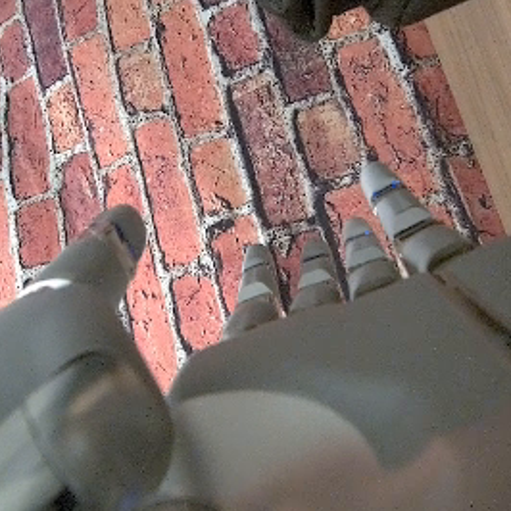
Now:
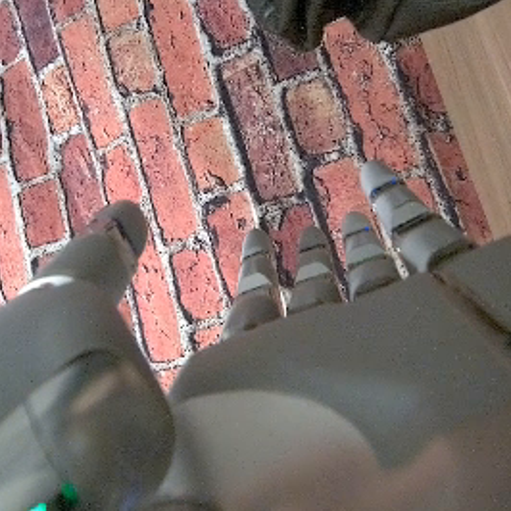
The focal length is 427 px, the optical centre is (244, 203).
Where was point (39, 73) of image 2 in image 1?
[46, 91]
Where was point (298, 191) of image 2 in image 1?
[308, 216]
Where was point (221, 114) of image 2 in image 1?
[230, 135]
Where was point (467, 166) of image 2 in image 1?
[491, 192]
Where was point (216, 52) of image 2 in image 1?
[226, 74]
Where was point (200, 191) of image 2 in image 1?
[206, 213]
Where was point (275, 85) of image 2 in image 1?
[287, 106]
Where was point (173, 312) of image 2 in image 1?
[172, 342]
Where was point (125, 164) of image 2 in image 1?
[128, 183]
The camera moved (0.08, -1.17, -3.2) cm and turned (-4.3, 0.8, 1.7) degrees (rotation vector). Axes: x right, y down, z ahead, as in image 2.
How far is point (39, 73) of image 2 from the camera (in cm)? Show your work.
In image 1: (46, 91)
Lens distortion: small, but non-square pixels can throw off triangulation
Depth by eye ≈ 65.0 cm
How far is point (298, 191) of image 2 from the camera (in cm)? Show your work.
In image 1: (308, 216)
Lens distortion: small
Corrected for the turn = (308, 216) rotated by (4.3, -0.8, -1.7) degrees = (302, 182)
Parallax in y = 182 - 191 = -9 px, too small to triangulate
Depth by eye ≈ 52.2 cm
